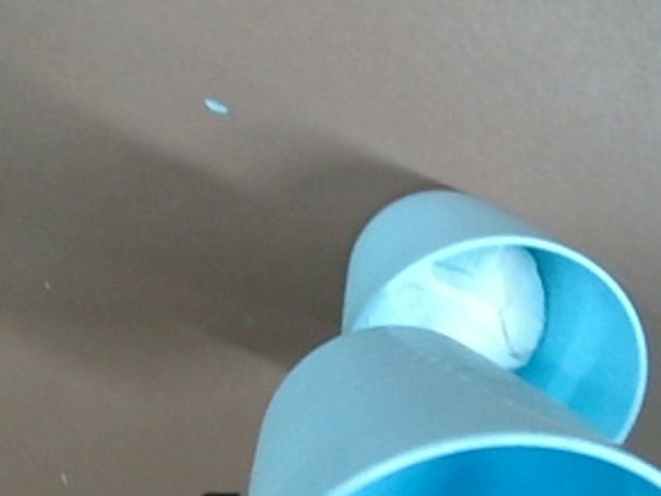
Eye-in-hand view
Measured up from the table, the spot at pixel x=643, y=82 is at 0.0 cm.
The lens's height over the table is 27.5 cm.
